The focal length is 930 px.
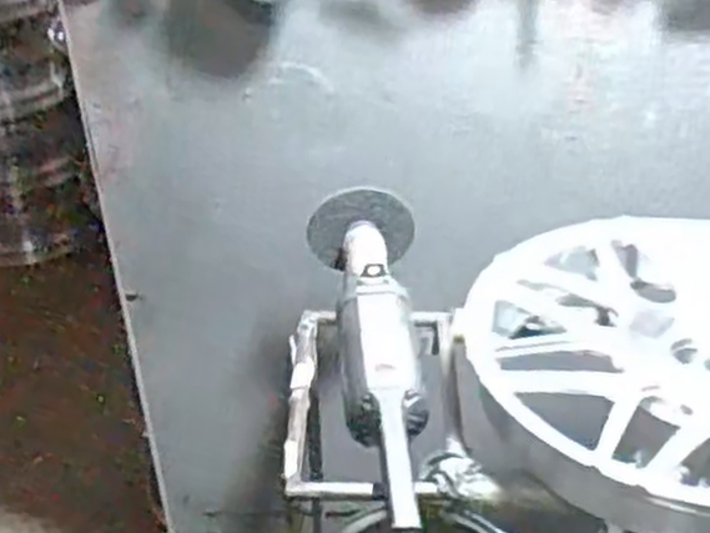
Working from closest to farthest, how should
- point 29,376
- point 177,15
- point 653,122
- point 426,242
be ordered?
point 177,15 < point 653,122 < point 426,242 < point 29,376

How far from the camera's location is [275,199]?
1.332 m

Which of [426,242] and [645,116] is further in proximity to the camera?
[426,242]

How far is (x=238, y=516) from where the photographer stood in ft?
4.956

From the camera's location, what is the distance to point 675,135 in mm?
1251

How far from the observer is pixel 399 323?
100.4cm

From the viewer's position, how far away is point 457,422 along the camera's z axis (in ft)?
3.251

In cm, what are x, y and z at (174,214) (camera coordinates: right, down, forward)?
(-24.7, -7.0, 129.5)

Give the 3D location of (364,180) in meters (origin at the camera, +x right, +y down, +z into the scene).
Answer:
(0.015, -0.119, 1.318)

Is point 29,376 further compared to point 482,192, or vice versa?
point 29,376

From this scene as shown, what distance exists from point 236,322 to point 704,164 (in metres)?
0.706

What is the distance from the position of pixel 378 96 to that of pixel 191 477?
2.167 feet

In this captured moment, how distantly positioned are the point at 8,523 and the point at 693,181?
1.293 m

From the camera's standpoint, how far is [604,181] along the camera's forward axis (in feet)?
4.250

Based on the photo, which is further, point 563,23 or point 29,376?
point 29,376

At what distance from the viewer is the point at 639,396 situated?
887 mm

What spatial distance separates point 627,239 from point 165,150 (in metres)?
0.598

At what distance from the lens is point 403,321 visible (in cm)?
100.6

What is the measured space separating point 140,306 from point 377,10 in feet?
1.724

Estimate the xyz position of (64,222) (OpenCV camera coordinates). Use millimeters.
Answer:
(-753, -110, 2459)

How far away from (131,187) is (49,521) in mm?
786

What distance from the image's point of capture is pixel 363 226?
117.4 cm

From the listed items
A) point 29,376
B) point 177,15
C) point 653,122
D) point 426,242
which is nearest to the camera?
point 177,15
